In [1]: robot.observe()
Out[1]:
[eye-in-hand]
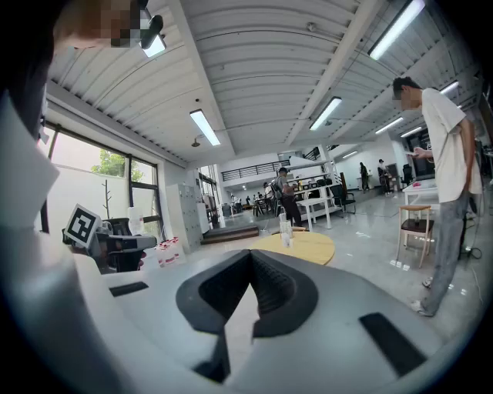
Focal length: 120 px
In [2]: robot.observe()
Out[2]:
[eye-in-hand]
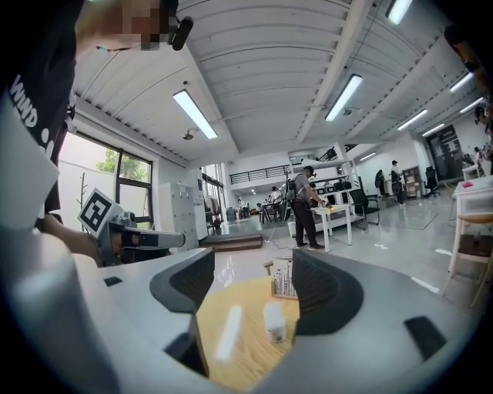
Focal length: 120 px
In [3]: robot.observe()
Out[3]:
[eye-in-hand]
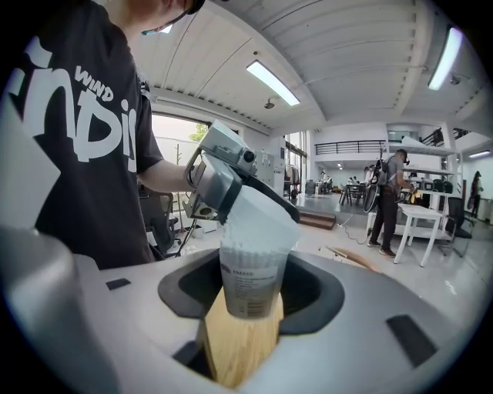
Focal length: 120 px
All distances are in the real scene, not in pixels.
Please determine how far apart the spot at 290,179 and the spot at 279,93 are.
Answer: 12.0 ft
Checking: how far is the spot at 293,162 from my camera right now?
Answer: 17.3 ft
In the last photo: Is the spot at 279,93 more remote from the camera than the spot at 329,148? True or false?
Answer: False
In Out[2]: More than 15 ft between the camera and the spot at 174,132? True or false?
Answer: False
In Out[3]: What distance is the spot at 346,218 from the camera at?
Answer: 7.9 ft
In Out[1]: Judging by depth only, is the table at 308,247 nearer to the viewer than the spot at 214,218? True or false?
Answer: True
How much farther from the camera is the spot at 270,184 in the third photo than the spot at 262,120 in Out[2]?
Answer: 3.5 ft
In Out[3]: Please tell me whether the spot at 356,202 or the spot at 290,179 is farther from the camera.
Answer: The spot at 290,179
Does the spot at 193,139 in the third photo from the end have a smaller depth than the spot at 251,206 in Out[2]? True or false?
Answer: True
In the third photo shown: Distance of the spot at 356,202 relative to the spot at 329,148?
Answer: 10.4 ft
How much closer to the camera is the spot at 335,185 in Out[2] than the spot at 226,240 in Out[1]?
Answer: 2.0 ft
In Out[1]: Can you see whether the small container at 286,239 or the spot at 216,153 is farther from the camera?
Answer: The spot at 216,153
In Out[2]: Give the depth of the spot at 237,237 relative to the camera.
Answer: 10.4 ft
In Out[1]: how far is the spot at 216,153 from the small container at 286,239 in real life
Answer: 13.1 ft
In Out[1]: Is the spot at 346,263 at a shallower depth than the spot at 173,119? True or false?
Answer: True
